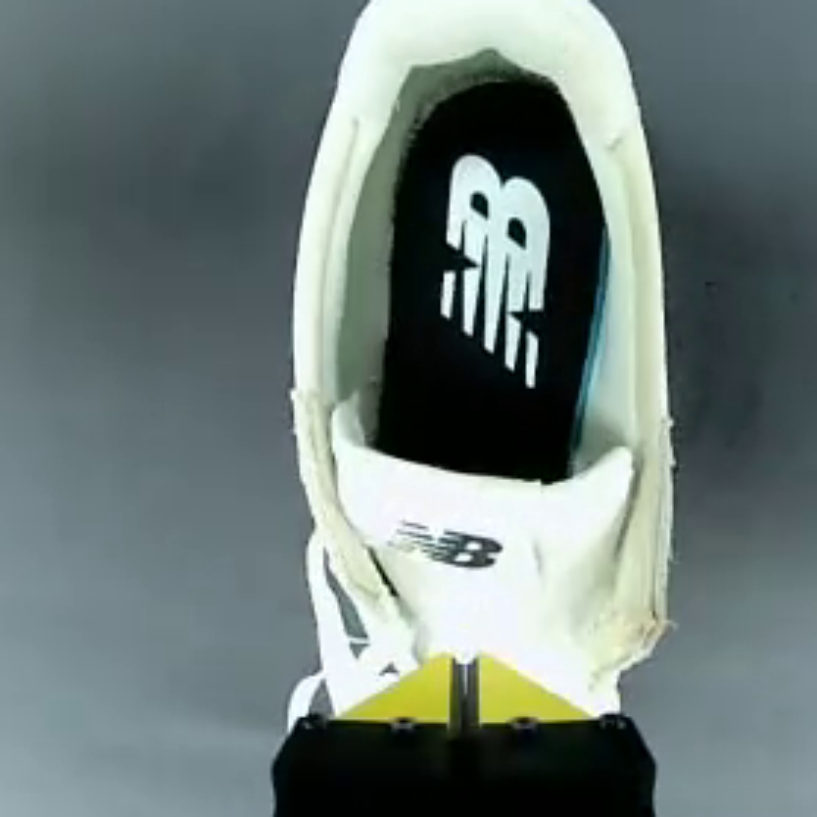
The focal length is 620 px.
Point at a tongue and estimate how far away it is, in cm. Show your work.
Location: (471, 559)
Edge pixels: (359, 534), (611, 575)
Span in the image = √((611 - 359)² + (575 - 534)²) = 255 px
Real span ≈ 5.0 cm
Depth = focal length × real span / span in the image = 620 × 5.0 / 255 = 12.2 cm
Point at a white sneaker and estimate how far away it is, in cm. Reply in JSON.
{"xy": [477, 286], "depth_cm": 16.1}
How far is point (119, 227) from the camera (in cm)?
19.2
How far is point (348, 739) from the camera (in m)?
0.078
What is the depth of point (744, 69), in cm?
17.3
